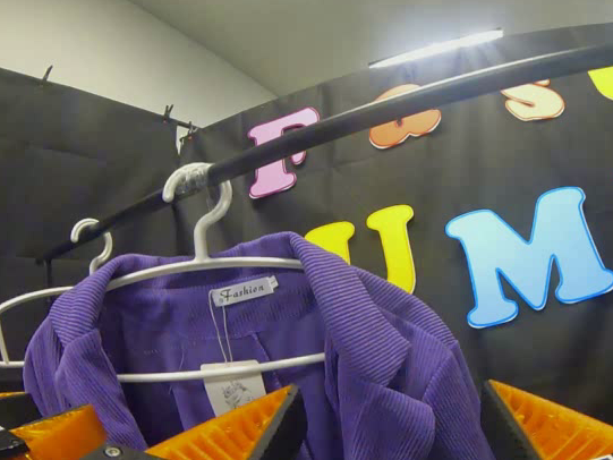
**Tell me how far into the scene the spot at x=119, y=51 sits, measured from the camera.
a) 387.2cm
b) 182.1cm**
b)

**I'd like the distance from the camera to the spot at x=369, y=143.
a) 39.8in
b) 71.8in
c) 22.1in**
a)

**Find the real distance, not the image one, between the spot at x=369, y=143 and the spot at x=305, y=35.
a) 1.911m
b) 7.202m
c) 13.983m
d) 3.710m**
a)

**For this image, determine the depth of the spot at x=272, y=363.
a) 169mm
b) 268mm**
b)

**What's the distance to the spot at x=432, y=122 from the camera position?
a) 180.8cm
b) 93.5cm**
b)

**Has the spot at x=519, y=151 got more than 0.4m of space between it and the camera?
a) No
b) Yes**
b)

